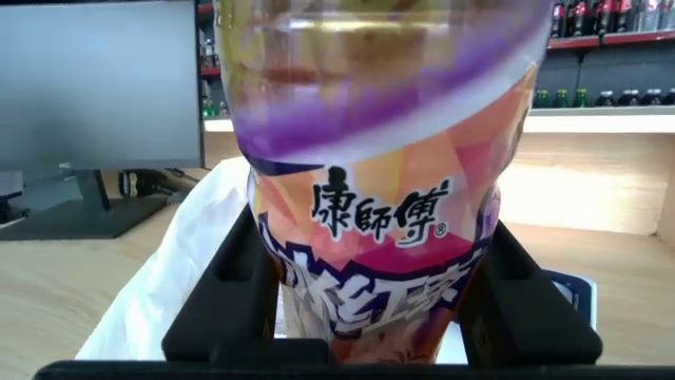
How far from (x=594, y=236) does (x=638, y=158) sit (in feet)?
0.39

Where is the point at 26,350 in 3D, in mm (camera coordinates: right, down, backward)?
(-295, 155, -336)

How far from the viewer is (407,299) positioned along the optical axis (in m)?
0.08

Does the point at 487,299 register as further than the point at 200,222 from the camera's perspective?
No

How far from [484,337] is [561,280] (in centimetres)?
25.3

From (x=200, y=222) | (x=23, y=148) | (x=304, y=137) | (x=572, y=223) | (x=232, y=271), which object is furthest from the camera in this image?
(x=23, y=148)

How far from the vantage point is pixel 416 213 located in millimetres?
67

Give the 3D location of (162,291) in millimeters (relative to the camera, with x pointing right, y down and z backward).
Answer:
(-159, 95, -322)

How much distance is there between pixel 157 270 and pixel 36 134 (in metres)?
0.52

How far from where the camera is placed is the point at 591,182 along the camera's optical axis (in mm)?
499

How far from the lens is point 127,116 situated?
0.62 metres

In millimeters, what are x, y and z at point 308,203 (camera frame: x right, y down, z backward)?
(-5, 3, -68)

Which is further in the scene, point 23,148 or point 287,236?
point 23,148

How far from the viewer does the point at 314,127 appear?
0.195 feet

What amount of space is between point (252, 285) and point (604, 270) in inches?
19.08

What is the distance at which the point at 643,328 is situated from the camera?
32.1 centimetres

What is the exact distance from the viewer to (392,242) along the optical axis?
6.9cm

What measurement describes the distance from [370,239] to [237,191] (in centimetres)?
41.3

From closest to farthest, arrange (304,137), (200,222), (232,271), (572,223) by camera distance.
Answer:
1. (304,137)
2. (232,271)
3. (200,222)
4. (572,223)

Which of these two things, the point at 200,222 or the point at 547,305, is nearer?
the point at 547,305

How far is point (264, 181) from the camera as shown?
7.2cm

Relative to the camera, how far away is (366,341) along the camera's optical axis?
0.281 feet

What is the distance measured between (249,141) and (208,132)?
25.17 inches
